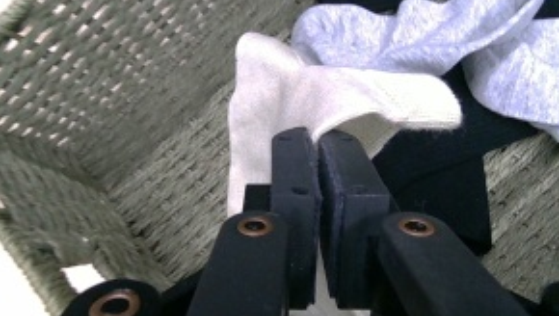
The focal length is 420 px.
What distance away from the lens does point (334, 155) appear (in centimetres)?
10.4

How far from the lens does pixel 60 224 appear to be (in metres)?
0.201

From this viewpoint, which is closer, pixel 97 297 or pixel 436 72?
pixel 97 297

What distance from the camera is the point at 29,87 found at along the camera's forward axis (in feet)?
0.698

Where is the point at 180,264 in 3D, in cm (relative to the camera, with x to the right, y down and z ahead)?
(-6.3, 6.8, 26.6)

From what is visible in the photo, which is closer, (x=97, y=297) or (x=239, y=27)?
(x=97, y=297)

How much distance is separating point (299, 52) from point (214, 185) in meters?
0.100

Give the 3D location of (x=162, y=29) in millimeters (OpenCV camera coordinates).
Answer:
(-70, -78, 255)

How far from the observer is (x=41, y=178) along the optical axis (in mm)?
221

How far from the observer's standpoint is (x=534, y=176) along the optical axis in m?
0.246

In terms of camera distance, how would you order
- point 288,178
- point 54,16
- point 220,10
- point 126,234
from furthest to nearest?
1. point 220,10
2. point 126,234
3. point 54,16
4. point 288,178

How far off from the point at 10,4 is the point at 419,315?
0.200m

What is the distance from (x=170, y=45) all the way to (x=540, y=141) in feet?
0.777

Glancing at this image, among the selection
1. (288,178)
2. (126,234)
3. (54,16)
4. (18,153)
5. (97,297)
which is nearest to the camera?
(97,297)

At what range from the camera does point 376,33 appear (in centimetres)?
26.0

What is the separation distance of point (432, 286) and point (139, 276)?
7.75 inches

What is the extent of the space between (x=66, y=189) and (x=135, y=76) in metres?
0.084

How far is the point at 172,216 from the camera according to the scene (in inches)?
10.72

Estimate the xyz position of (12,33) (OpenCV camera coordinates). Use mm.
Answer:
(-118, -55, 185)

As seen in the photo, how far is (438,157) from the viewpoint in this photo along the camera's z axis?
0.790ft

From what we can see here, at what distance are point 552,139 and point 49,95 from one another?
0.952 ft

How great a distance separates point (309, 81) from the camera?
0.145 meters
